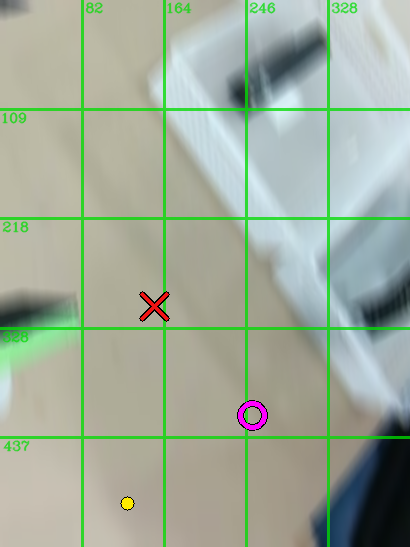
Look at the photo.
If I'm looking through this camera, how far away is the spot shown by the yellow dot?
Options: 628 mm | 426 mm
426 mm

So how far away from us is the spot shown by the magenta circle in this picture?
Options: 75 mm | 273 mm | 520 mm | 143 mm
520 mm

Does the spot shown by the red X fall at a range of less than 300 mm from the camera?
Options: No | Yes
No

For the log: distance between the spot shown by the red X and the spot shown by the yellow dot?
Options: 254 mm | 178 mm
178 mm

